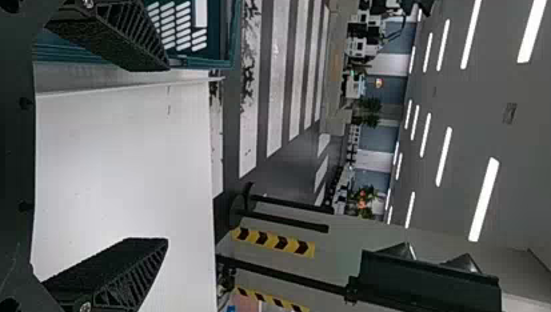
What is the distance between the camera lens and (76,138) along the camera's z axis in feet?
1.23

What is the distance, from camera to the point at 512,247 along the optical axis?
2.94 metres

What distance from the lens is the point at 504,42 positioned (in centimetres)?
382.4

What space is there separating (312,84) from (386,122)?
9931 millimetres

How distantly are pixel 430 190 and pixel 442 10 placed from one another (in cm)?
530.9

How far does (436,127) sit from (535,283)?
525.5 centimetres

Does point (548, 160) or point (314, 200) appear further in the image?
point (314, 200)

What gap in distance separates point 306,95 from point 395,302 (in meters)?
3.81

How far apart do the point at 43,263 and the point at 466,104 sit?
5935 mm

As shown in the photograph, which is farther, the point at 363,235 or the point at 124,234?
the point at 363,235

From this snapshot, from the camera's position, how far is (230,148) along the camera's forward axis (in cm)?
249.1

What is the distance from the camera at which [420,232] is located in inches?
114.82

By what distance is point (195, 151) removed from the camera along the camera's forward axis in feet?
2.09

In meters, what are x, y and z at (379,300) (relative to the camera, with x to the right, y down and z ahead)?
(0.577, 0.804, 1.593)

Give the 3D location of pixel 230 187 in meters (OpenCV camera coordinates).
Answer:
(-0.405, 0.282, 2.605)

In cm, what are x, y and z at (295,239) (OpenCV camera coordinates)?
(18.6, 77.2, 267.7)

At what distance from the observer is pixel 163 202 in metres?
0.56

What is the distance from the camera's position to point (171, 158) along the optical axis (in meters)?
0.56

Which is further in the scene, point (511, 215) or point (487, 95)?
point (487, 95)

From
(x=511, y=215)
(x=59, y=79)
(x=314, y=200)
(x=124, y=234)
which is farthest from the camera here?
(x=314, y=200)

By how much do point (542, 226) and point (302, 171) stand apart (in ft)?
11.61

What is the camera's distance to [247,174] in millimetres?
2943

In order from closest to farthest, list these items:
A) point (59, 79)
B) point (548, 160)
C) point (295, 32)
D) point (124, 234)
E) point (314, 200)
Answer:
point (59, 79) → point (124, 234) → point (548, 160) → point (295, 32) → point (314, 200)
